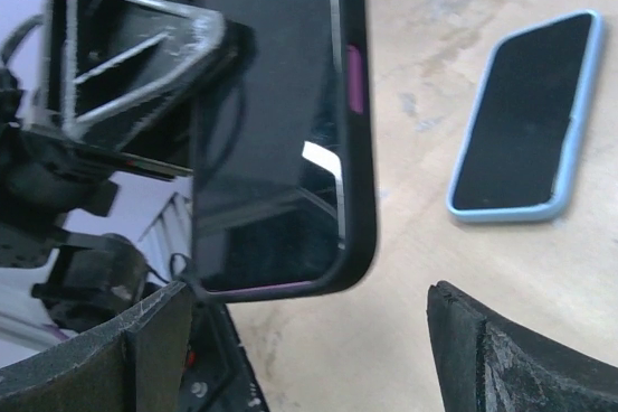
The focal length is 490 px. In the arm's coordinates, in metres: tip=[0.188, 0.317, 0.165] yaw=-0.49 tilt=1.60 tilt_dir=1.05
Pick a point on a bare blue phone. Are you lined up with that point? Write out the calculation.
Bare blue phone: at (516, 164)
Spot straight below the gripper: (309, 291)
Offset right in the picture ≈ 0.041 m
Offset up in the picture ≈ 0.143 m
Picture right, in the arm's axes = (cos(yaw), sin(yaw)) = (cos(-0.49), sin(-0.49)) = (0.882, -0.471)
Picture up, in the arm's axes = (-sin(yaw), cos(yaw)) = (0.471, 0.882)
Move = offset right × picture right + offset up × picture up = 0.041 × (0.882, -0.471) + 0.143 × (0.471, 0.882) = (0.104, 0.107) m
Target = tip + move = (0.188, 0.317) + (0.104, 0.107) = (0.292, 0.424) m
Length of the move = √(0.104² + 0.107²) = 0.149 m
Lined up (within 0.02 m)? 0.149 ≥ 0.02, so no
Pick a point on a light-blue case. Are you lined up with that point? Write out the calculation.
Light-blue case: at (547, 211)
Spot straight below the gripper: (309, 291)
Offset right in the picture ≈ 0.045 m
Offset up in the picture ≈ 0.105 m
Picture right, in the arm's axes = (cos(yaw), sin(yaw)) = (cos(-0.49), sin(-0.49)) = (0.882, -0.471)
Picture up, in the arm's axes = (-sin(yaw), cos(yaw)) = (0.471, 0.882)
Move = offset right × picture right + offset up × picture up = 0.045 × (0.882, -0.471) + 0.105 × (0.471, 0.882) = (0.089, 0.071) m
Target = tip + move = (0.188, 0.317) + (0.089, 0.071) = (0.277, 0.388) m
Length of the move = √(0.089² + 0.071²) = 0.114 m
Lined up (within 0.02 m)? 0.114 ≥ 0.02, so no
